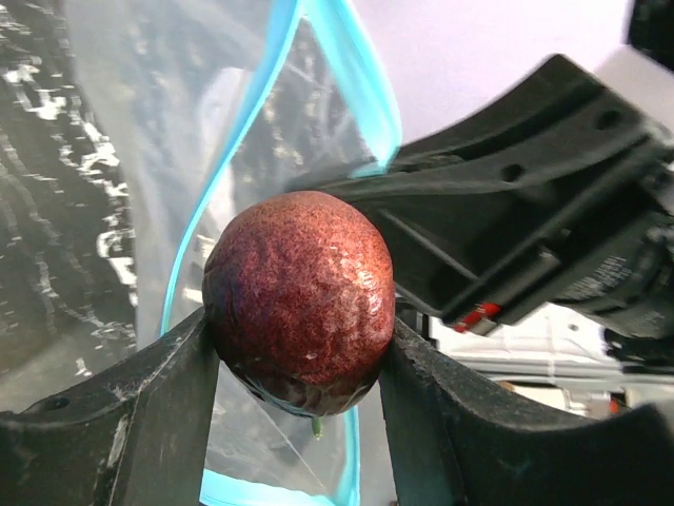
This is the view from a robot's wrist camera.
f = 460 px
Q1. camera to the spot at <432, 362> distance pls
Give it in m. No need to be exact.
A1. Depth: 0.10 meters.

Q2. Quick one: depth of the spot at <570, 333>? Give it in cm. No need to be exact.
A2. It's roughly 54 centimeters from the lens.

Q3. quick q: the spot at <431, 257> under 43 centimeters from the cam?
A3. yep

